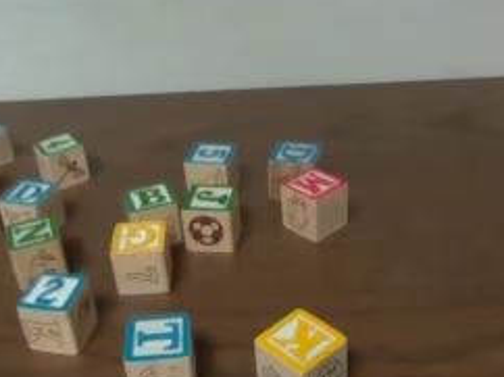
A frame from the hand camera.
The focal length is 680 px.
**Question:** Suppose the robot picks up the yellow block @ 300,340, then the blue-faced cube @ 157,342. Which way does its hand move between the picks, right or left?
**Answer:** Left.

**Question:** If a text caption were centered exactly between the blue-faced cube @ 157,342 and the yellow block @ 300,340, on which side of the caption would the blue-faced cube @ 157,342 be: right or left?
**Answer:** Left.

